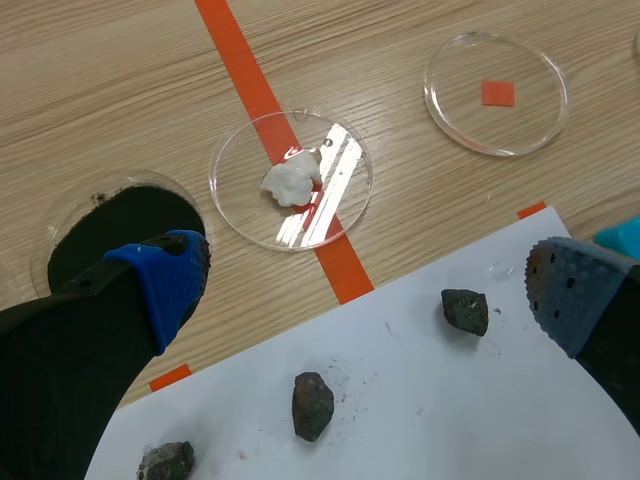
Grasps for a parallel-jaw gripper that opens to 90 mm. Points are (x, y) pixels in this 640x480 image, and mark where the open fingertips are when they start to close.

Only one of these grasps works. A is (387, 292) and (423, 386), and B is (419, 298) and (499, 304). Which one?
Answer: B

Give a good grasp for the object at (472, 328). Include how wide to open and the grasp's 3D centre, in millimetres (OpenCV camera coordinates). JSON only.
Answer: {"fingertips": [[439, 272], [482, 360]], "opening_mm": 48, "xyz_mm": [70, 34, 201]}

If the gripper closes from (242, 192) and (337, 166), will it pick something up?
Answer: Yes

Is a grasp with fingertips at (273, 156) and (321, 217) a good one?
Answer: Yes

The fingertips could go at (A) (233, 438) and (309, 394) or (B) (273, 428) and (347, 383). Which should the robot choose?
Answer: B

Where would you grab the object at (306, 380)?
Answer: [[270, 399], [355, 409]]

